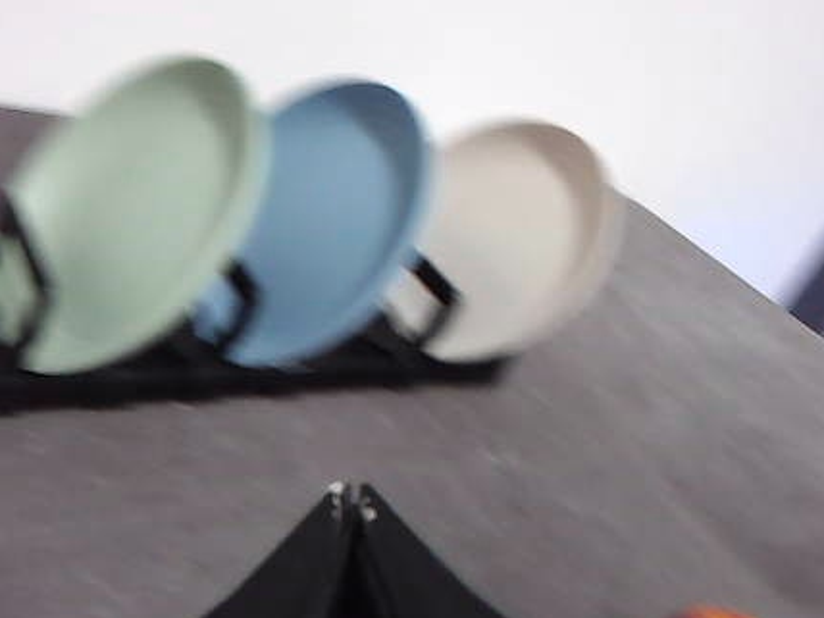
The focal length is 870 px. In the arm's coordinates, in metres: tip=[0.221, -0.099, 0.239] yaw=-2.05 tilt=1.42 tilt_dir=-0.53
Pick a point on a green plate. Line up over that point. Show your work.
Green plate: pixel (133, 197)
Going straight down, the gripper lands: below the picture
Gap right in the picture ≈ -0.093 m
Gap up in the picture ≈ 0.389 m
Picture right, in the arm's axes = (cos(yaw), sin(yaw)) = (cos(-2.05), sin(-2.05)) = (-0.461, -0.887)
Picture up, in the arm's axes = (-sin(yaw), cos(yaw)) = (0.887, -0.461)
Move = gap right · picture right + gap up · picture up = -0.093 · (-0.461, -0.887) + 0.389 · (0.887, -0.461) = (0.388, -0.097) m
New position = tip + move = (0.221, -0.099) + (0.388, -0.097) = (0.609, -0.196) m
Distance to move = √(0.388² + (-0.097)²) = 0.400 m
Already lined up (within 0.02 m)? 0.400 ≥ 0.02, so no
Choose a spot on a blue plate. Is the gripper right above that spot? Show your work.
Blue plate: pixel (330, 241)
Going straight down, the gripper lands: below the picture
Gap right in the picture ≈ 0.028 m
Gap up in the picture ≈ 0.402 m
Picture right, in the arm's axes = (cos(yaw), sin(yaw)) = (cos(-2.05), sin(-2.05)) = (-0.461, -0.887)
Picture up, in the arm's axes = (-sin(yaw), cos(yaw)) = (0.887, -0.461)
Move = gap right · picture right + gap up · picture up = 0.028 · (-0.461, -0.887) + 0.402 · (0.887, -0.461) = (0.344, -0.210) m
New position = tip + move = (0.221, -0.099) + (0.344, -0.210) = (0.565, -0.309) m
Distance to move = √(0.344² + (-0.210)²) = 0.403 m
Lined up (within 0.02 m)? 0.403 ≥ 0.02, so no
